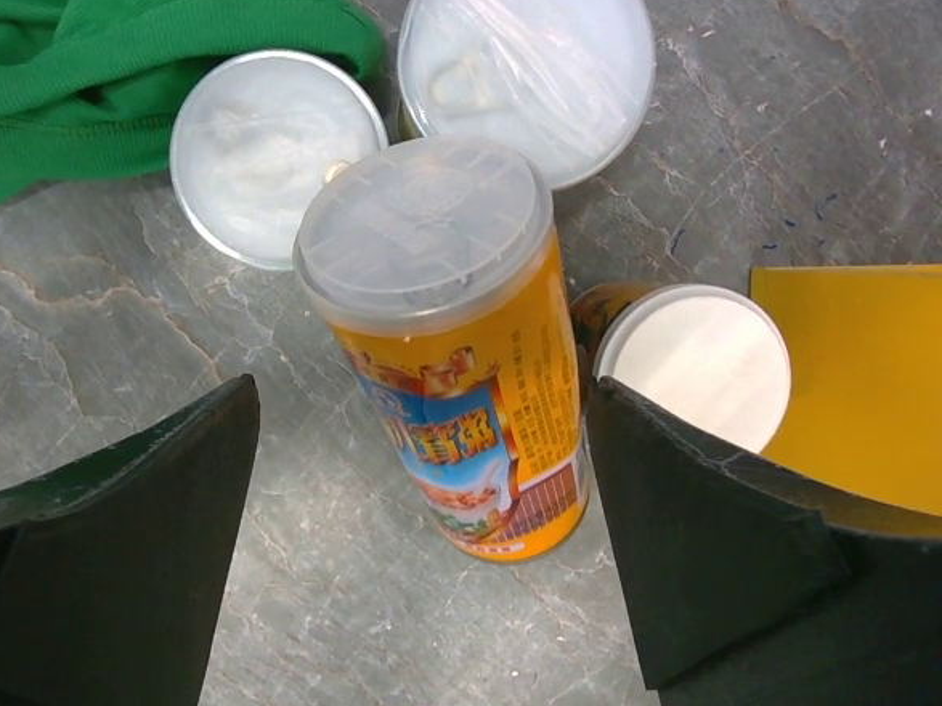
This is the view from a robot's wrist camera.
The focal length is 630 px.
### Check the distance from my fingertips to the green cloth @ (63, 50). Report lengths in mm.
approx 177 mm

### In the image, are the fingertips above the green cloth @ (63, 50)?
No.

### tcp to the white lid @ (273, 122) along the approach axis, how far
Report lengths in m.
Close to 0.088 m.

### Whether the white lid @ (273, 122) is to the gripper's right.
No

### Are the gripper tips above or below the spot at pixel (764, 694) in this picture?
The gripper tips appear above the spot at pixel (764, 694) in the picture.

